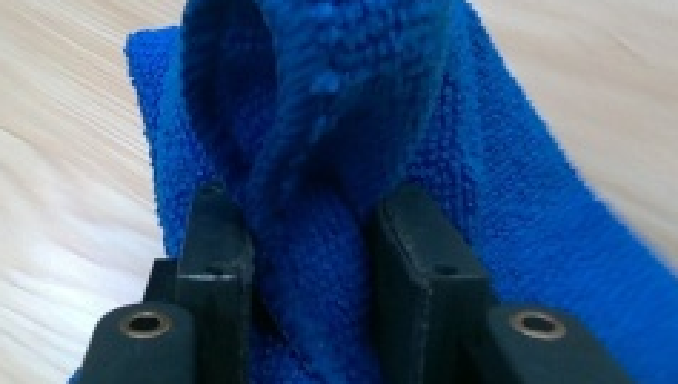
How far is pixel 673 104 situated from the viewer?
224 mm

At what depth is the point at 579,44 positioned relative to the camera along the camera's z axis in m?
0.24

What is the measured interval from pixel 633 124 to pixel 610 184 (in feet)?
0.10

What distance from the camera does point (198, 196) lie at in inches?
3.84

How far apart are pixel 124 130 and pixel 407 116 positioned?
15.7 cm

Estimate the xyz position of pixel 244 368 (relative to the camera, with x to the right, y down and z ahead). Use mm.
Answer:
(-12, 22, 76)

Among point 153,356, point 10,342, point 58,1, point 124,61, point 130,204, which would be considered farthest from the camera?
point 58,1

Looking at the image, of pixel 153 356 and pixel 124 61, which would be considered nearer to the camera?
pixel 153 356

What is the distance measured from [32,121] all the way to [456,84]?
171 mm

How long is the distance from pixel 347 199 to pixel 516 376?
3.8 centimetres

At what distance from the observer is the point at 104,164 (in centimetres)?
20.7

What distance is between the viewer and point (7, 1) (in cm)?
26.8

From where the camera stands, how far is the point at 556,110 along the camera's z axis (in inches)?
8.76

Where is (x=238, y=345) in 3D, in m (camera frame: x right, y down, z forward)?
(-0.012, 0.019, 0.075)

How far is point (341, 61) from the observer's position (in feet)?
0.24

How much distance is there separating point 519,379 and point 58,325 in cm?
14.5

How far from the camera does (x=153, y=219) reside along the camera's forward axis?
19.3 cm

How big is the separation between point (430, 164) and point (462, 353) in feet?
0.14

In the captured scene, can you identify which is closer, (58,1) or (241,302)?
(241,302)

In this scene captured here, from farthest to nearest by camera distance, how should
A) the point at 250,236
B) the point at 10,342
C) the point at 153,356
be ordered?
the point at 10,342 → the point at 250,236 → the point at 153,356

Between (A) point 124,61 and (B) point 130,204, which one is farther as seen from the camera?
(A) point 124,61

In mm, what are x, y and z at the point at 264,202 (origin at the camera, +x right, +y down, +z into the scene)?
(-11, 1, 87)

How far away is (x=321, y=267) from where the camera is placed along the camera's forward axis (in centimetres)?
9.1
